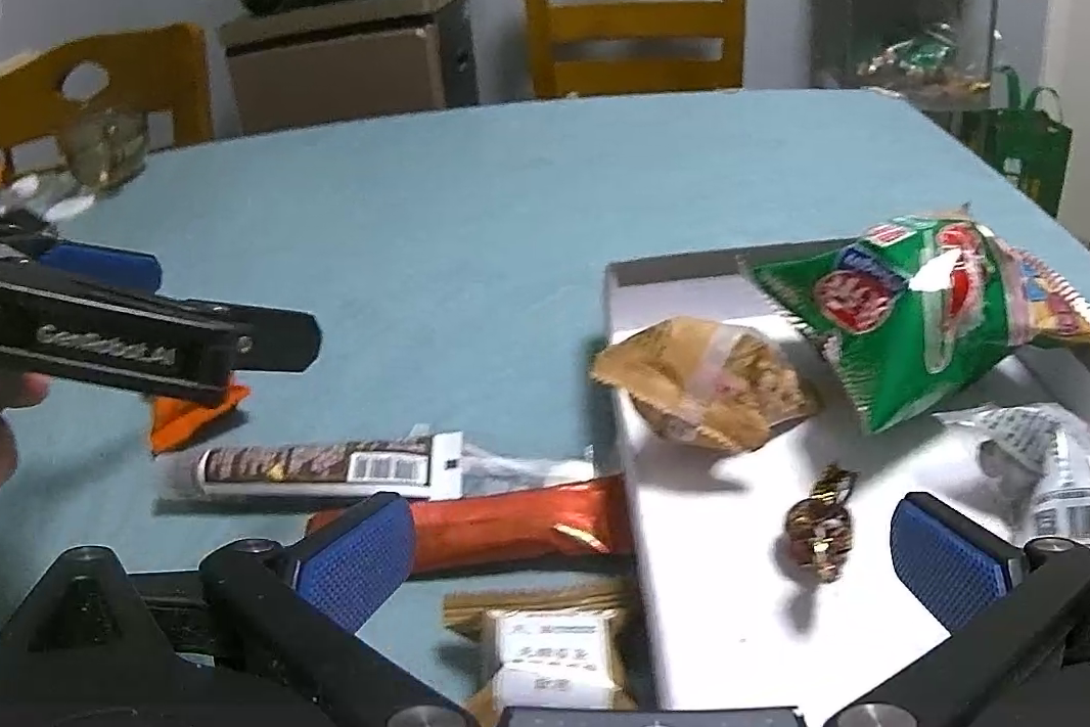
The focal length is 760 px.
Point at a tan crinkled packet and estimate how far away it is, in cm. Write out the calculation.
Location: (707, 384)
Endpoints: (690, 446), (720, 322)
Apparent size = √((720 - 690)² + (446 - 322)²) = 128 px
Physical size ≈ 4.6 cm
Depth = focal length × physical size / apparent size = 760 × 4.6 / 128 = 27.3 cm
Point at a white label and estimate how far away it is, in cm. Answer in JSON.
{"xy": [553, 650], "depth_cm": 17.9}
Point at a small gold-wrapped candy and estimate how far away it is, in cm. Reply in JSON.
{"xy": [819, 528], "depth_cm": 23.0}
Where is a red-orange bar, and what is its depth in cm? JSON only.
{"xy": [528, 523], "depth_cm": 24.0}
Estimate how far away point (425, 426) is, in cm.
30.9
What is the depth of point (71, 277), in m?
0.145
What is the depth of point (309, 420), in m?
0.312
